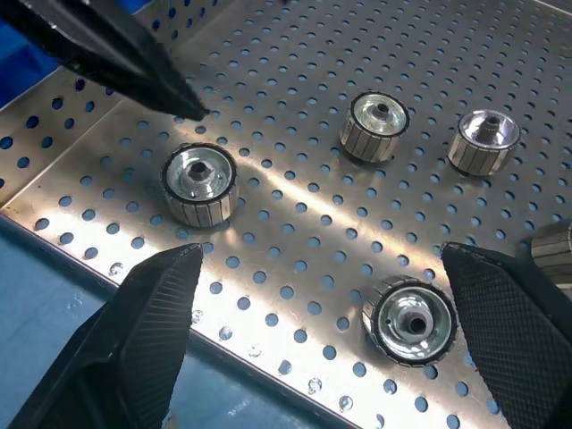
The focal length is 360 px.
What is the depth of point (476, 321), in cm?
8.5
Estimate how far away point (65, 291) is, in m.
0.164
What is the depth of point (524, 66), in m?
0.292
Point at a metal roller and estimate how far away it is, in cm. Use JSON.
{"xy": [199, 172], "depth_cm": 17.5}
